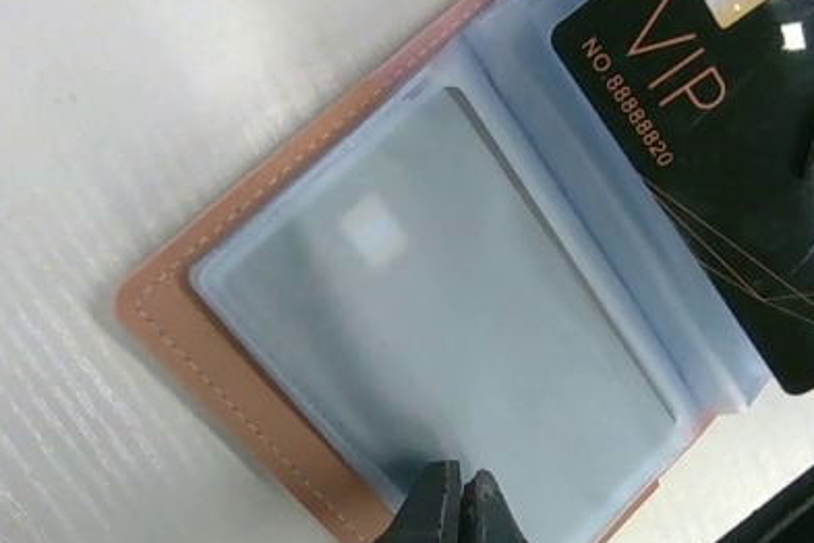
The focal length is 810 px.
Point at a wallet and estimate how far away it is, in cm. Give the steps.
Location: (549, 245)
Edge pixels: (458, 5), (713, 415)
Span in the image = √((713 − 458)² + (415 − 5)²) = 483 px
True span ≈ 9.7 cm
Depth = focal length × true span ÷ span in the image = 810 × 9.7 ÷ 483 = 16.3 cm
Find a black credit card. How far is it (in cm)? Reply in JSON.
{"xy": [715, 52], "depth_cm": 12.7}
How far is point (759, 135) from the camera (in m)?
0.133
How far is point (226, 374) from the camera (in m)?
0.138
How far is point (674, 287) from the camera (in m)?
0.158
